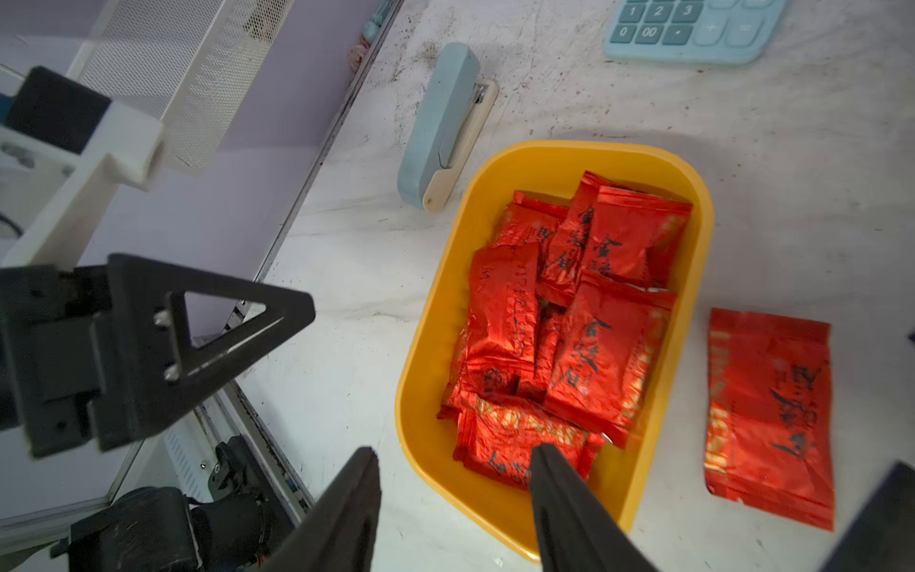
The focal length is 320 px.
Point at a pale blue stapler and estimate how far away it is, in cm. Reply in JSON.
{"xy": [459, 100], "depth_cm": 31.3}
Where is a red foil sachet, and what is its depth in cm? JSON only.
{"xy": [503, 425], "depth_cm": 22.5}
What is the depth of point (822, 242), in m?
0.204
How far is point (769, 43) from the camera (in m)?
0.243
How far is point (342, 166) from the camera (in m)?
0.452
